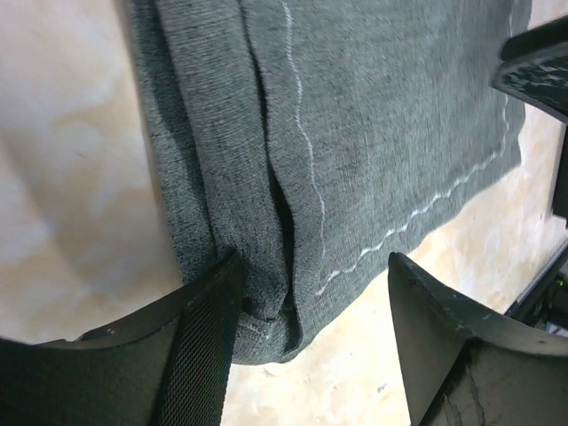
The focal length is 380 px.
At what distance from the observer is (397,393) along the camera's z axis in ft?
0.923

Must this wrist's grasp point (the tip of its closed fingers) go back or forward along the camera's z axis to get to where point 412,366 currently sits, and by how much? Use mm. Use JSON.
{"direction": "back", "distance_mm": 40}

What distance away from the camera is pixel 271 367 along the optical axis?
187 mm

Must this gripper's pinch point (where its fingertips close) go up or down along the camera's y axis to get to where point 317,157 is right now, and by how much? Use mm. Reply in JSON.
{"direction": "up", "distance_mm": 42}

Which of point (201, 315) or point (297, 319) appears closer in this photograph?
point (201, 315)

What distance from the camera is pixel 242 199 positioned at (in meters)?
0.136

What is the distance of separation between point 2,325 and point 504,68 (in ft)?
0.768

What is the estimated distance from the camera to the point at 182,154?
4.96 inches

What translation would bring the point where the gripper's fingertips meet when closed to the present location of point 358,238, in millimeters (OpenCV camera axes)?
(25, -7, 42)

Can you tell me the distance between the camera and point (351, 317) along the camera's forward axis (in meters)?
0.217

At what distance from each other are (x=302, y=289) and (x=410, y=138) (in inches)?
3.79

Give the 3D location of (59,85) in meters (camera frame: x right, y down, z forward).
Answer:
(-0.059, -0.034, 0.106)

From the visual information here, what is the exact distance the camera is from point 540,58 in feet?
0.583

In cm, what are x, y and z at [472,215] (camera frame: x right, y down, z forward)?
(14.3, 0.2, 27.9)

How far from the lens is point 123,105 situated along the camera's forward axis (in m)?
0.117

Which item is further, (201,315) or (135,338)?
(201,315)

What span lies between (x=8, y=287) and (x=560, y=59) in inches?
9.37

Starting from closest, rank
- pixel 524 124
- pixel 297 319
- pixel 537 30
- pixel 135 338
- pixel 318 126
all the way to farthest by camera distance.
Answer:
pixel 135 338
pixel 318 126
pixel 297 319
pixel 537 30
pixel 524 124

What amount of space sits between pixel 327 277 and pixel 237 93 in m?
0.098

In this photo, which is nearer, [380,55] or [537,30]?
[380,55]

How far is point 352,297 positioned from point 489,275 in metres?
0.198

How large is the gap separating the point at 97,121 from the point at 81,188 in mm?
20

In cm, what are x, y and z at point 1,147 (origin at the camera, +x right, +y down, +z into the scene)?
(-7.2, -1.7, 10.3)

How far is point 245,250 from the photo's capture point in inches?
5.70

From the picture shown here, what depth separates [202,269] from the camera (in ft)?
0.457

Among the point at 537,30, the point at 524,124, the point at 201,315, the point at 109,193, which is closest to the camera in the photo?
the point at 201,315

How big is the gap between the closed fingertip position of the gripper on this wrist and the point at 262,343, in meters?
0.044
